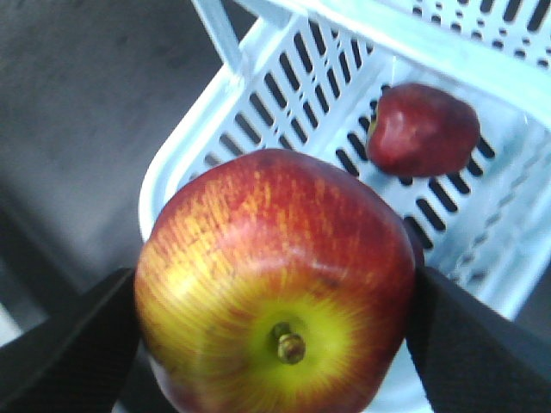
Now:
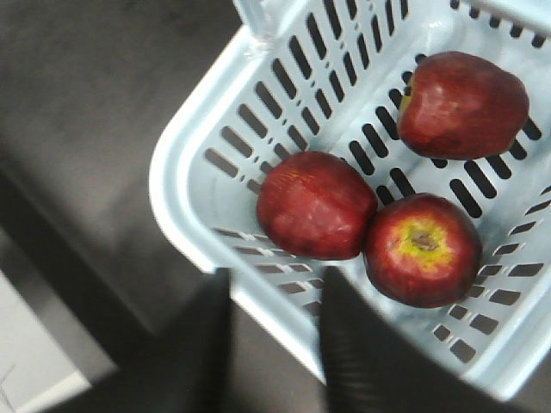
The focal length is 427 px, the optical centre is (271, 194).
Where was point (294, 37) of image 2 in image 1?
[268, 73]
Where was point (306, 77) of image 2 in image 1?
[282, 107]
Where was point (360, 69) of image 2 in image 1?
[331, 99]
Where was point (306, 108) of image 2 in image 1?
[283, 135]
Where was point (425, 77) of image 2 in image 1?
[388, 106]
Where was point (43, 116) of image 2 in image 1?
[37, 145]
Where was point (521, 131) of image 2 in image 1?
[476, 151]
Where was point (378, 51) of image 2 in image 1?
[347, 82]
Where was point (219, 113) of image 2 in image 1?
[202, 142]
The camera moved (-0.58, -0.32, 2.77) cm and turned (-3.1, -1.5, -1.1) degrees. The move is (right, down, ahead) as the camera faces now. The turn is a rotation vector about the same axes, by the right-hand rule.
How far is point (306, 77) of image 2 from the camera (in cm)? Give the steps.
Same point in image 1: (282, 107)
Lens distortion: small
Corrected for the turn = (282, 107) rotated by (3.1, 1.5, 1.1) degrees = (295, 83)
Disparity in x = 295 - 306 = -11 px
Pixels from centre = 295 - 271 = 24 px
Depth = (focal length * move right - pixels from centre * move ahead) / disparity = (427 * (-0.58) - 24 * 2.77) / (-11) = (-247.66 - 66.48) / (-11) = -314.14 / (-11) = 28.6 cm
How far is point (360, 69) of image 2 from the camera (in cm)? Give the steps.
Same point in image 1: (331, 99)
Lens distortion: small
Corrected for the turn = (331, 99) rotated by (3.1, 1.5, 1.1) degrees = (345, 75)
Disparity in x = 345 - 360 = -15 px
Pixels from centre = 345 - 271 = 74 px
Depth = (focal length * move right - pixels from centre * move ahead) / disparity = (427 * (-0.58) - 74 * 2.77) / (-15) = (-247.66 - 204.98) / (-15) = -452.64 / (-15) = 30.2 cm
